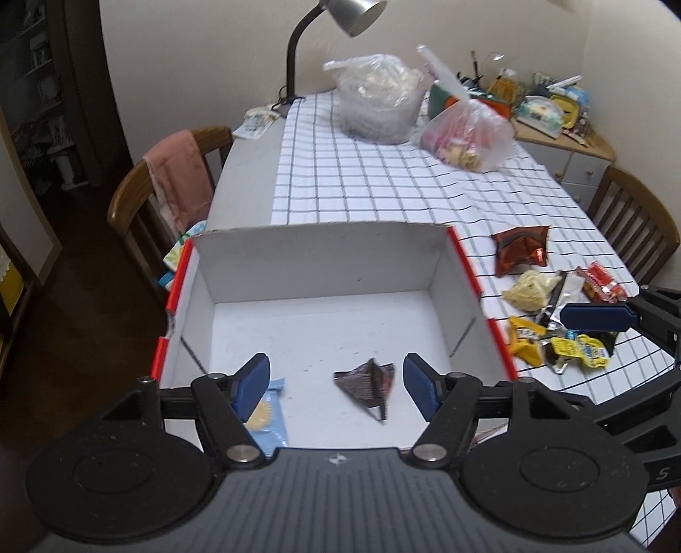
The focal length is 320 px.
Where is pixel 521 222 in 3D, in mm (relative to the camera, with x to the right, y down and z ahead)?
(342, -114, 514)

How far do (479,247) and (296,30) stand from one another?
71.5 cm

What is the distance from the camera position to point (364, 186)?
1.826 feet

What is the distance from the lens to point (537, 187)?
61.0 cm

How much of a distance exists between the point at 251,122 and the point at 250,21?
0.37 m

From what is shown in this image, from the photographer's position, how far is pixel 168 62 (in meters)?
0.73

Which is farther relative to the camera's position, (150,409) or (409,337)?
(409,337)

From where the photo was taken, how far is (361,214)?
1.643 feet

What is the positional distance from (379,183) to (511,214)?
26.2 centimetres

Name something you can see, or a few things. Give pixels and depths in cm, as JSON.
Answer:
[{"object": "counter", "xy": [382, 183], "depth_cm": 56.7}, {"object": "box", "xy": [314, 263], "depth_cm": 34.6}]

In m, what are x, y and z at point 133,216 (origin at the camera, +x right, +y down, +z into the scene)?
(-0.428, -0.140, 0.560)

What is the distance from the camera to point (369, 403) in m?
0.28

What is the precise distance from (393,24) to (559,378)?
1.05 m

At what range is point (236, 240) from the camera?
12.24 inches

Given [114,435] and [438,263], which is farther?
[438,263]

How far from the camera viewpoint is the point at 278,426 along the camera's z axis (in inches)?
10.63

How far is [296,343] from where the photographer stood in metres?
0.34

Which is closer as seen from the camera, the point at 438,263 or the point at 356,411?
the point at 356,411
